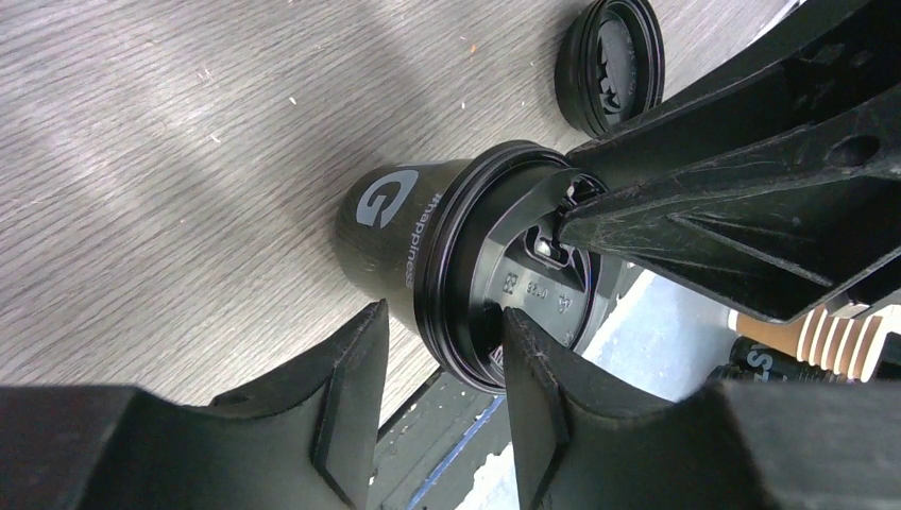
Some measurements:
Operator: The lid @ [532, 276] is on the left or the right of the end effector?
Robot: The lid @ [532, 276]? right.
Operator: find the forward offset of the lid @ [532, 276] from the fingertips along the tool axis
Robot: Roughly 1.2 centimeters.
